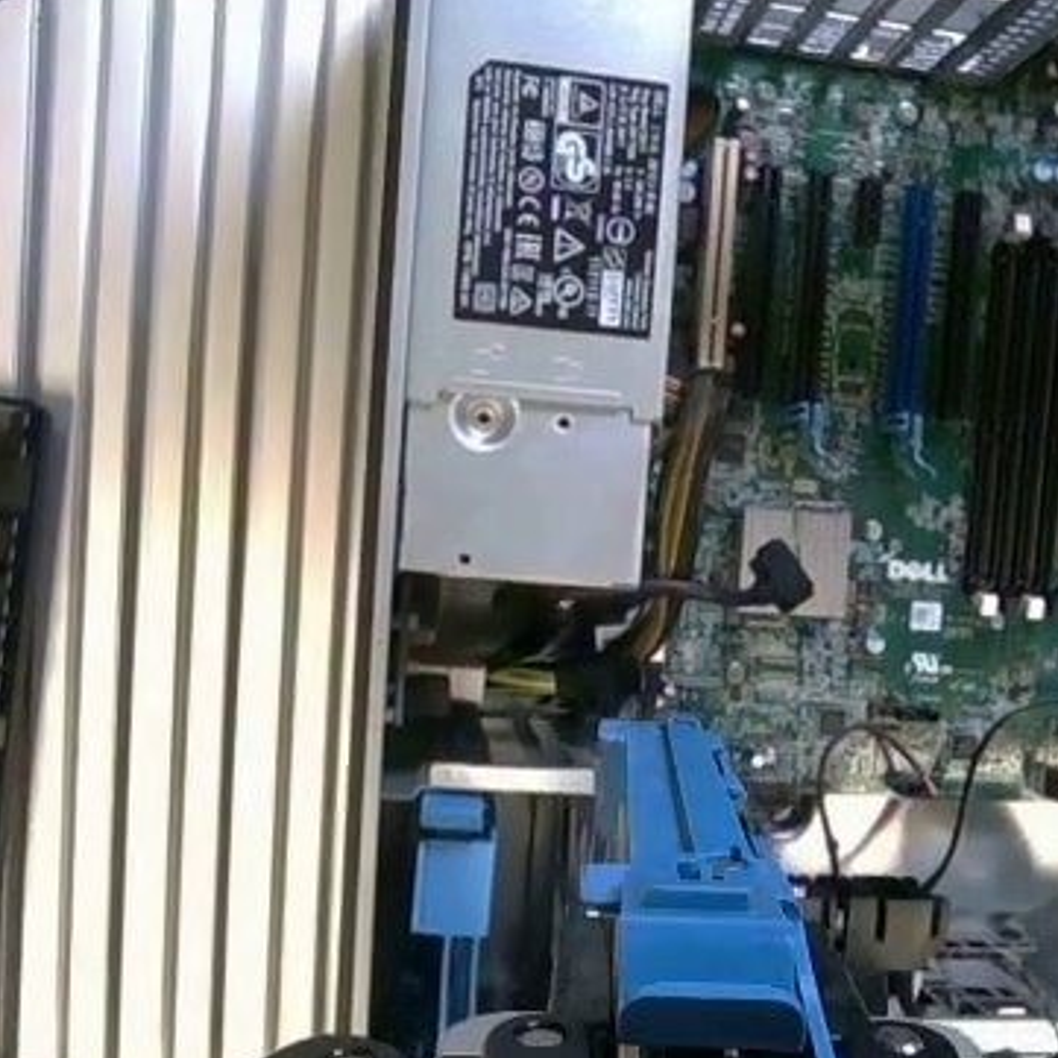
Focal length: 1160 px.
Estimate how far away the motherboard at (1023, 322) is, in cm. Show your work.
Real span ≈ 26.1 cm
Edge pixels: (1004, 713), (1036, 75)
Apparent span = √((1036 − 1004)² + (713 − 75)²) = 639 px
Depth = focal length × real span ÷ apparent span = 1160 × 26.1 ÷ 639 = 47.4 cm
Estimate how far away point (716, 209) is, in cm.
43.4
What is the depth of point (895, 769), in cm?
48.1
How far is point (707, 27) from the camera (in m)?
0.427
